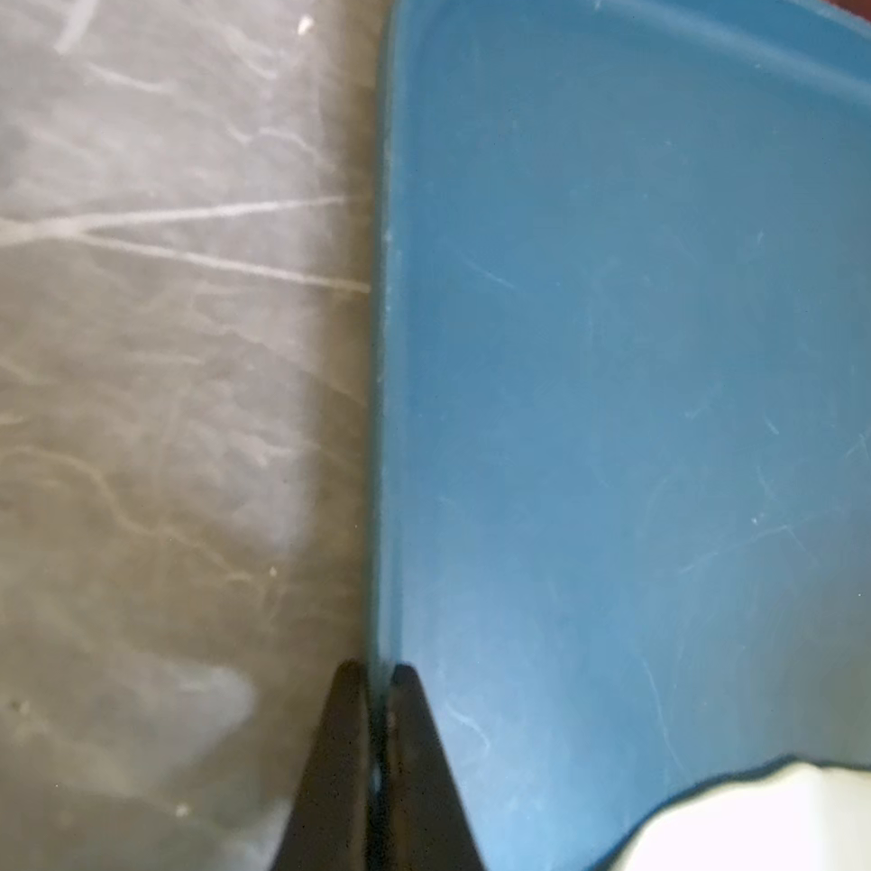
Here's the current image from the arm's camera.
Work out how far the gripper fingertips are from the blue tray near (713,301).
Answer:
105 mm
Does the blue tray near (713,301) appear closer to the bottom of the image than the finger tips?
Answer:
no
